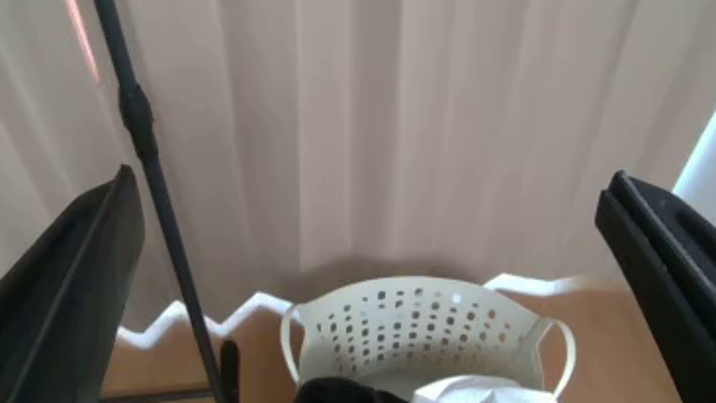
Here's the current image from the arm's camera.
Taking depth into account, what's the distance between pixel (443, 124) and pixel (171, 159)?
Roughly 49.0 cm in a straight line.
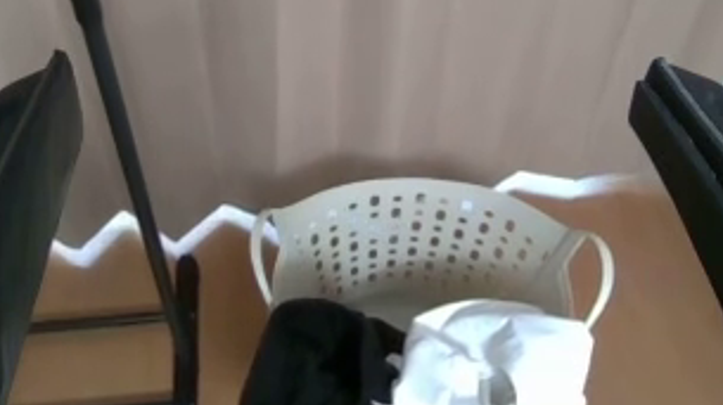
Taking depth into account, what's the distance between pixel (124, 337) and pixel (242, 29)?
Roughly 61.1 cm in a straight line.
